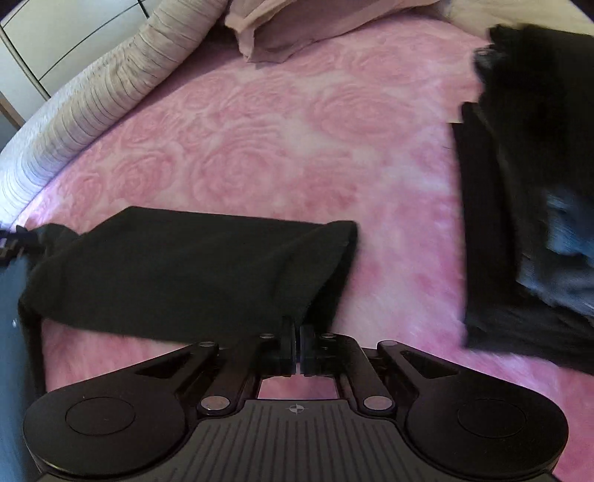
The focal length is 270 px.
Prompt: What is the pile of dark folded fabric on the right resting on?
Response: The pink rose-patterned fabric

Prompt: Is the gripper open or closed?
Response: Closed, or nearly so

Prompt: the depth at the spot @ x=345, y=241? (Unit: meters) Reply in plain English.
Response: Somewhere near 0.164 meters.

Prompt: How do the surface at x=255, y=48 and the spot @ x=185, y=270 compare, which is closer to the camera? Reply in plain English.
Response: The spot @ x=185, y=270 is the nearer one.

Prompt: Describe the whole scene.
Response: A black gripper reaches over a surface covered in pink rose-patterned fabric, with its fingertips at the edge of a dark piece of cloth. A pile of dark folded fabric, with some blue in it, sits on the right. A pale ruched roll lies along the upper left, and pinkish and cream cushion-like items are at the top.

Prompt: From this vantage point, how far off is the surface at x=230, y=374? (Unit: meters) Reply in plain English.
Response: 0.071 meters or so.

